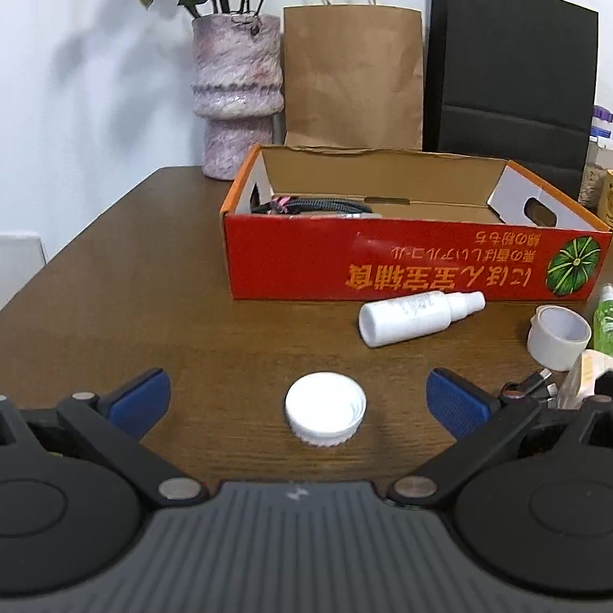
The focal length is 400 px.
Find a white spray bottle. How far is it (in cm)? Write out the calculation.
Pixel: (415, 317)
Edges: (417, 293), (426, 335)
Apparent span = √((426 - 417)² + (335 - 293)²) = 43 px
Actual span ≈ 2.8 cm
Distance from the camera = focal length × actual span / apparent span = 400 × 2.8 / 43 = 26.0 cm
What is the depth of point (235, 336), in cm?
26.8
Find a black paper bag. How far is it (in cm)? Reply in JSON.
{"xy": [511, 84], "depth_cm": 46.0}
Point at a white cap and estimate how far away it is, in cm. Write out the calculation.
Pixel: (326, 407)
Edges: (284, 409), (365, 409)
Apparent span = 365 - 284 = 81 px
Actual span ≈ 4.1 cm
Distance from the camera = focal length × actual span / apparent span = 400 × 4.1 / 81 = 20.2 cm
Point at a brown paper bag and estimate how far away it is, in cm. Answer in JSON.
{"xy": [352, 79], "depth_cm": 52.3}
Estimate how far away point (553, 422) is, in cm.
8.0
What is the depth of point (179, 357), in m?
0.247
